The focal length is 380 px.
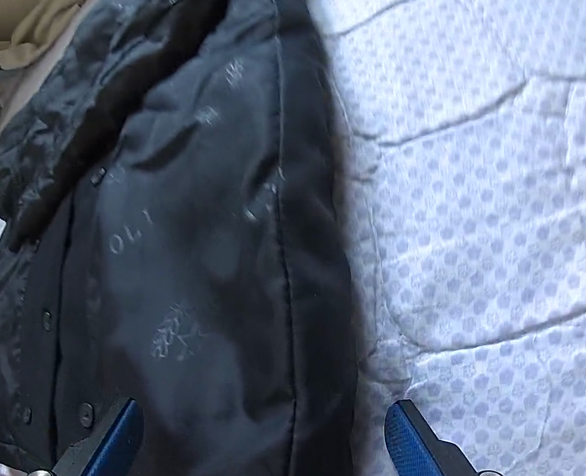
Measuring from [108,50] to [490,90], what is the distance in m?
0.289

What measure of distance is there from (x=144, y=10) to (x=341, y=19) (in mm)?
158

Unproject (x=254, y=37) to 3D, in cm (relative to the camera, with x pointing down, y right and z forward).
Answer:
(-10.0, -1.6, 16.8)

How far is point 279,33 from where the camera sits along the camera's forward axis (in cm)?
15.7

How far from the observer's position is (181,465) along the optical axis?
101 millimetres

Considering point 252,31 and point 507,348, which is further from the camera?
point 252,31

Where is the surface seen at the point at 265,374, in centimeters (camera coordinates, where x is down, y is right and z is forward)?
(3.7, -0.7, 9.8)

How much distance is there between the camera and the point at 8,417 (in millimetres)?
242

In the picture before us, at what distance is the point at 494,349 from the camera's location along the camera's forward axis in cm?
9.2

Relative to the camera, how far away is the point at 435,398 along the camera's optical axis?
3.87 inches

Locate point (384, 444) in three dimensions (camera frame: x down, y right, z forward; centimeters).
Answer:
(6.3, 3.0, 10.3)

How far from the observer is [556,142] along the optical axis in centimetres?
9.1

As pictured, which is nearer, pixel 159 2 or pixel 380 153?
pixel 380 153

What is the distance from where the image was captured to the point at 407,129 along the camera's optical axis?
4.93 inches

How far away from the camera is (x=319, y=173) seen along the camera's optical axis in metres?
0.124

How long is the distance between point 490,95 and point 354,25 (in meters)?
0.077

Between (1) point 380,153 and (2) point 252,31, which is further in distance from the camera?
(2) point 252,31

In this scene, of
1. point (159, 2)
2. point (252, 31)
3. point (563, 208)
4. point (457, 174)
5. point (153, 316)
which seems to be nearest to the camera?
point (563, 208)

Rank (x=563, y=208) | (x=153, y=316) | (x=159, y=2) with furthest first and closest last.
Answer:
(x=159, y=2) > (x=153, y=316) > (x=563, y=208)

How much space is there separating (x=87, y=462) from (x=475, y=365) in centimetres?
10.6

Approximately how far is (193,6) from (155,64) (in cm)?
4.7

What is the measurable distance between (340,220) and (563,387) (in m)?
0.091

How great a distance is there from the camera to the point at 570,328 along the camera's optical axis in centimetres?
7.8
